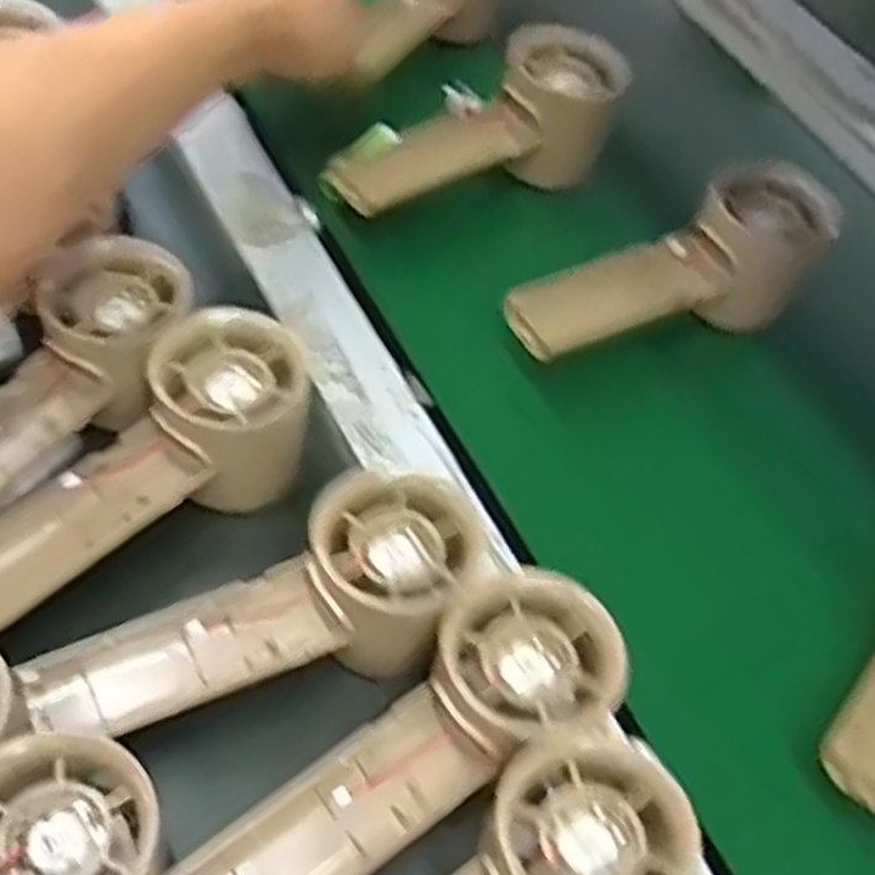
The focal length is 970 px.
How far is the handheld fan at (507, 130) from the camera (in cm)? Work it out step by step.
Endpoints: (364, 219), (611, 44)
Real size ≈ 14.9 cm
Apparent size = √((611 - 364)² + (219 - 44)²) = 303 px
Distance = focal length × real size / apparent size = 970 × 14.9 / 303 = 47.7 cm
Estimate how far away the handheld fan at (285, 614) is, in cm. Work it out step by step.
Endpoints: (35, 730), (451, 485)
Real size ≈ 16.4 cm
Apparent size = √((451 - 35)² + (730 - 485)²) = 483 px
Distance = focal length × real size / apparent size = 970 × 16.4 / 483 = 32.9 cm
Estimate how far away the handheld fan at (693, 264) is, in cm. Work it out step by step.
Endpoints: (541, 362), (834, 197)
Real size ≈ 15.1 cm
Apparent size = √((834 - 541)² + (362 - 197)²) = 336 px
Distance = focal length × real size / apparent size = 970 × 15.1 / 336 = 43.6 cm
